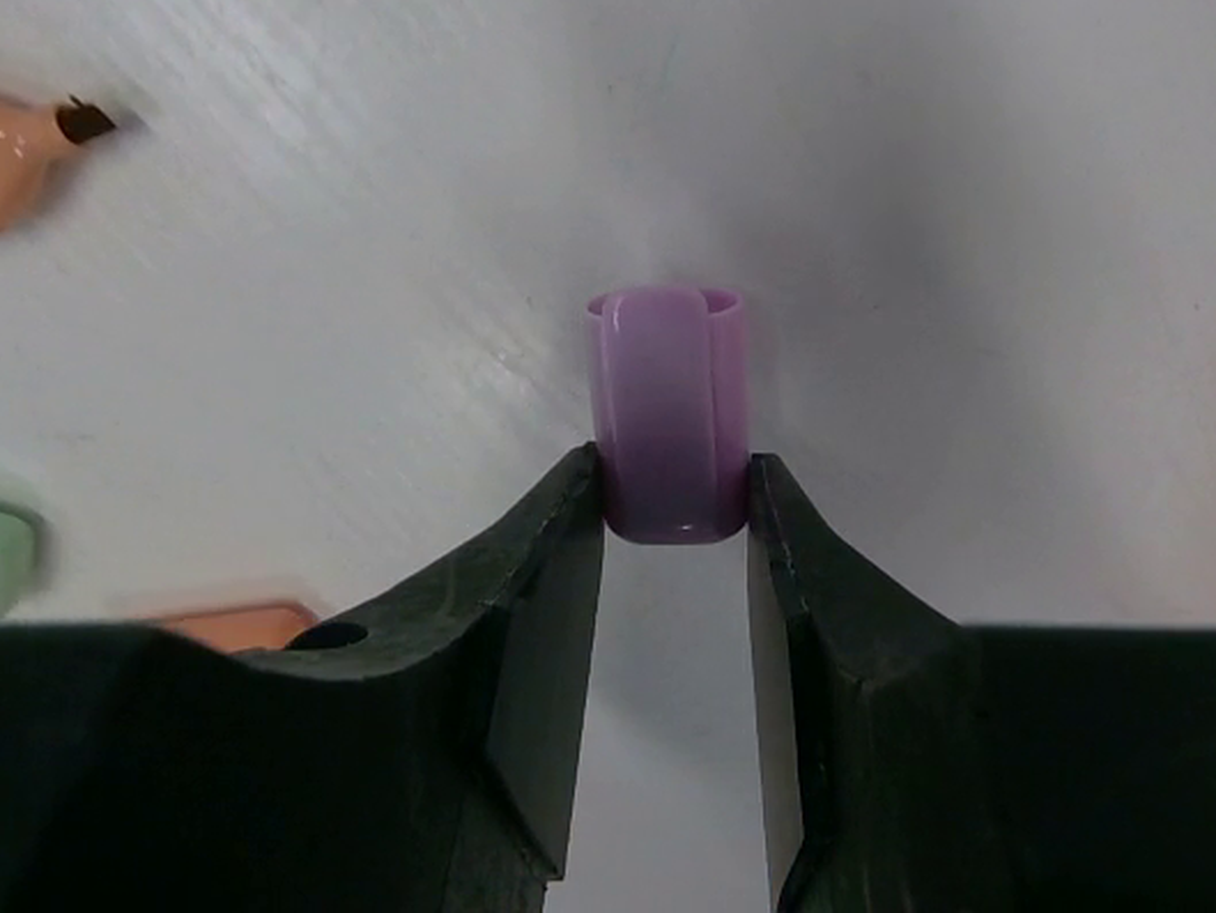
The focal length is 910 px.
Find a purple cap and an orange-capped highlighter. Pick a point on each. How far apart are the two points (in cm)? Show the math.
Purple cap: at (667, 343), depth ≈ 13.2 cm
Orange-capped highlighter: at (8, 143), depth ≈ 13.1 cm
Difference across the image ≈ 10.1 cm
Depth difference = 13.2 − 13.1 = 0.1 cm
Distance = √(difference across the image² + depth difference²) = √(10.1² + 0.1²) = 10.1 cm
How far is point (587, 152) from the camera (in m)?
0.14
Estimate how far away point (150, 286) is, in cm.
15.1
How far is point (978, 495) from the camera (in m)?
0.18
